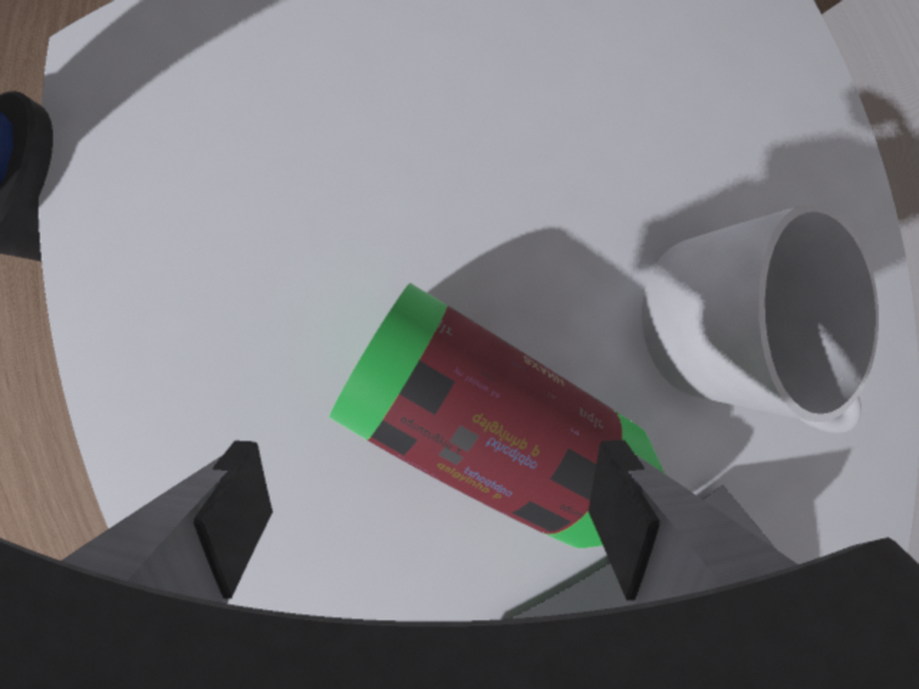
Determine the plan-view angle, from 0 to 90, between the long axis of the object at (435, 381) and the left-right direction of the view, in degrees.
31 deg
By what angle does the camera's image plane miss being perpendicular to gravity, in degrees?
7 deg
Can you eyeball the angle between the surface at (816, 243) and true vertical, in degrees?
0 deg
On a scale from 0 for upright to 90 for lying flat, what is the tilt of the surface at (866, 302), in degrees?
1 deg
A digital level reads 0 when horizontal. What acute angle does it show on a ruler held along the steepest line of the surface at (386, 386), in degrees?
10 deg
